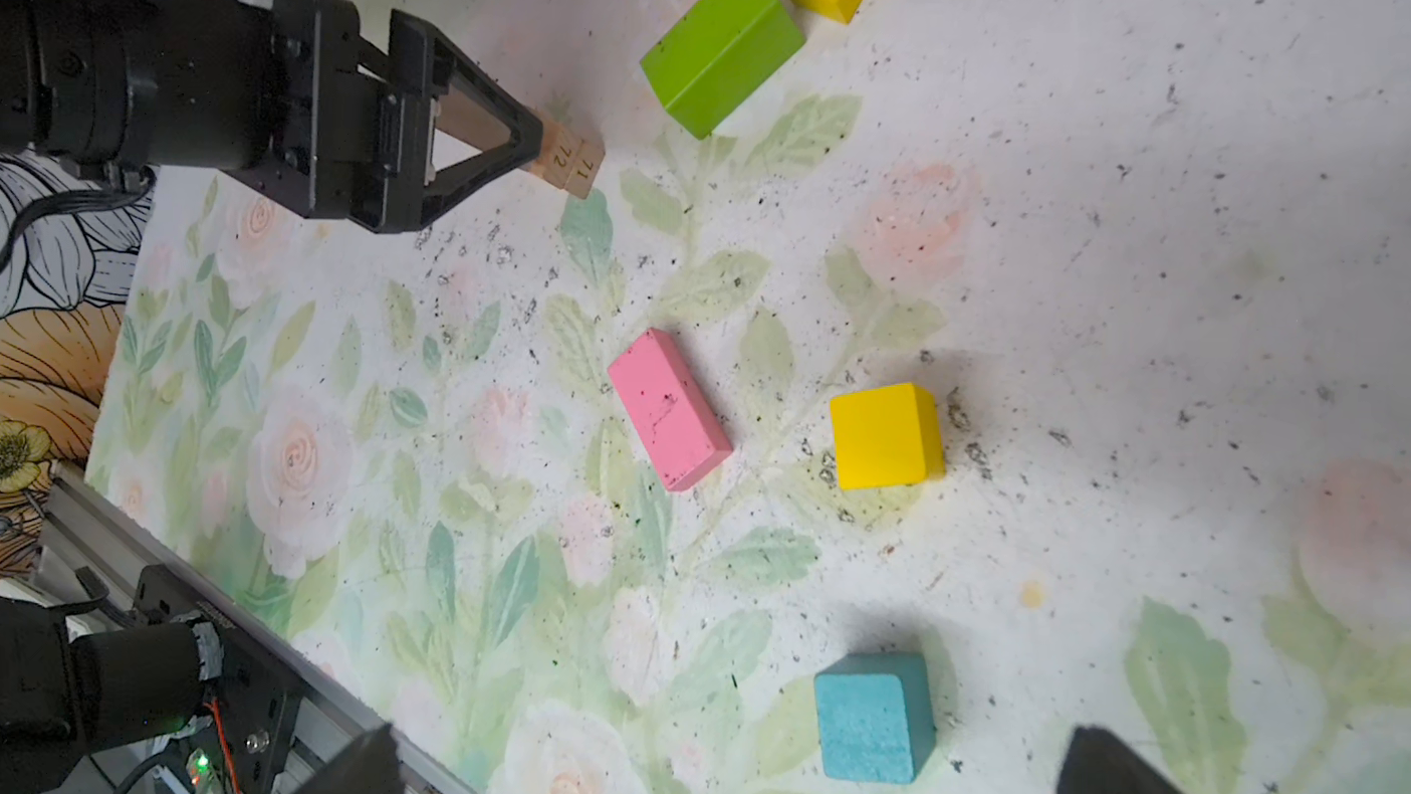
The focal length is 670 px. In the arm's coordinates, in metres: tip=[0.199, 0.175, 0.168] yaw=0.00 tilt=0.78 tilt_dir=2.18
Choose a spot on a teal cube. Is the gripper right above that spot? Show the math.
Teal cube: pixel (874, 691)
Where the gripper would land: (955, 604)
Gap right in the picture: about -0.019 m
Gap up in the picture: about -0.022 m
Picture right, in the arm's axes = (cos(yaw), sin(yaw)) = (cos(0.00), sin(0.00)) = (1.000, 0.000)
Picture up, in the arm's axes = (-sin(yaw), cos(yaw)) = (0.000, 1.000)
Move = gap right * picture right + gap up * picture up = -0.019 * (1.000, 0.000) + (-0.022) * (0.000, 1.000) = (-0.019, -0.022) m
Target = tip + move = (0.199, 0.175) + (-0.019, -0.022) = (0.180, 0.153) m
Distance to move = sqrt((-0.019)^2 + (-0.022)^2) = 0.029 m
Lined up (within 0.02 m)? 0.029 >= 0.02, so no
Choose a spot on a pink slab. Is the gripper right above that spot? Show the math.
Pink slab: pixel (680, 432)
Where the gripper would land: (955, 604)
Gap right in the picture: about -0.102 m
Gap up in the picture: about 0.058 m
Picture right, in the arm's axes = (cos(yaw), sin(yaw)) = (cos(0.00), sin(0.00)) = (1.000, 0.000)
Picture up, in the arm's axes = (-sin(yaw), cos(yaw)) = (0.000, 1.000)
Move = gap right * picture right + gap up * picture up = -0.102 * (1.000, 0.000) + 0.058 * (0.000, 1.000) = (-0.102, 0.058) m
Target = tip + move = (0.199, 0.175) + (-0.102, 0.058) = (0.097, 0.233) m
Distance to move = sqrt((-0.102)^2 + 0.058^2) = 0.117 m
Lined up (within 0.02 m)? 0.117 >= 0.02, so no
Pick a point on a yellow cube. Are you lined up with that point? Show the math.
Yellow cube: pixel (887, 419)
Where the gripper would land: (955, 604)
Gap right in the picture: about -0.012 m
Gap up in the picture: about 0.057 m
Picture right, in the arm's axes = (cos(yaw), sin(yaw)) = (cos(0.00), sin(0.00)) = (1.000, 0.000)
Picture up, in the arm's axes = (-sin(yaw), cos(yaw)) = (0.000, 1.000)
Move = gap right * picture right + gap up * picture up = -0.012 * (1.000, 0.000) + 0.057 * (0.000, 1.000) = (-0.012, 0.057) m
Target = tip + move = (0.199, 0.175) + (-0.012, 0.057) = (0.187, 0.232) m
Distance to move = sqrt((-0.012)^2 + 0.057^2) = 0.058 m
Lined up (within 0.02 m)? 0.058 >= 0.02, so no
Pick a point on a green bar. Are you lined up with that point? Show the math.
Green bar: pixel (733, 38)
Where the gripper would land: (955, 604)
Gap right in the picture: about -0.069 m
Gap up in the picture: about 0.203 m
Picture right, in the arm's axes = (cos(yaw), sin(yaw)) = (cos(0.00), sin(0.00)) = (1.000, 0.000)
Picture up, in the arm's axes = (-sin(yaw), cos(yaw)) = (0.000, 1.000)
Move = gap right * picture right + gap up * picture up = -0.069 * (1.000, 0.000) + 0.203 * (0.000, 1.000) = (-0.069, 0.203) m
Target = tip + move = (0.199, 0.175) + (-0.069, 0.203) = (0.130, 0.378) m
Distance to move = sqrt((-0.069)^2 + 0.203^2) = 0.214 m
Lined up (within 0.02 m)? 0.214 >= 0.02, so no
